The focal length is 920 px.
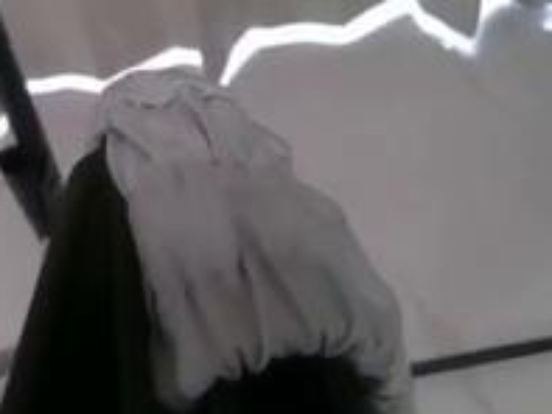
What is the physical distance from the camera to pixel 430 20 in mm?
1624

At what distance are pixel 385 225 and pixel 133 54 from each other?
0.51m

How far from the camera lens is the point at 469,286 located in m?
1.38

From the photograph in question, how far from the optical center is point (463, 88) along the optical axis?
1566 mm

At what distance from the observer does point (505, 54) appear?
159.6 centimetres

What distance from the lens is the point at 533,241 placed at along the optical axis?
55.78 inches

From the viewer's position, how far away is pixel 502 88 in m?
1.56

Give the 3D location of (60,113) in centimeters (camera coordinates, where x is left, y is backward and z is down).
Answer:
(37.6, -156.0, -16.5)

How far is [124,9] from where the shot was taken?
4.819ft

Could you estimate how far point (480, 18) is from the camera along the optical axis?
5.334 feet

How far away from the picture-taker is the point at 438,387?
4.260 ft

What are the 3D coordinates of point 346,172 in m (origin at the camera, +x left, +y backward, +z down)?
(-0.102, -1.490, -0.055)

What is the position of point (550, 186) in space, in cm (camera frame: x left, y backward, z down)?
(-39.2, -146.7, -3.2)
